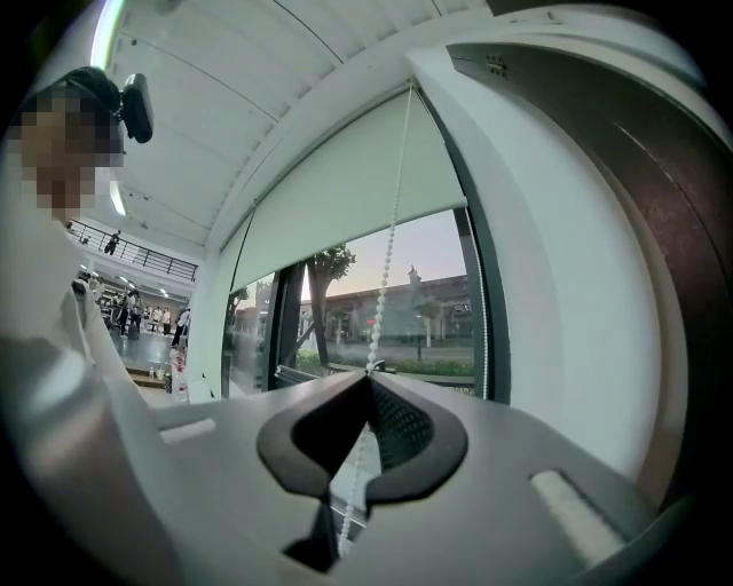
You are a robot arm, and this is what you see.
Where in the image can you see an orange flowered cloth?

I'd need a view that shows the orange flowered cloth, and this one doesn't.

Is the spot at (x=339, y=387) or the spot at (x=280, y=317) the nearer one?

The spot at (x=339, y=387) sits closer.

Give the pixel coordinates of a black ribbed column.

I can't find the black ribbed column in this picture.

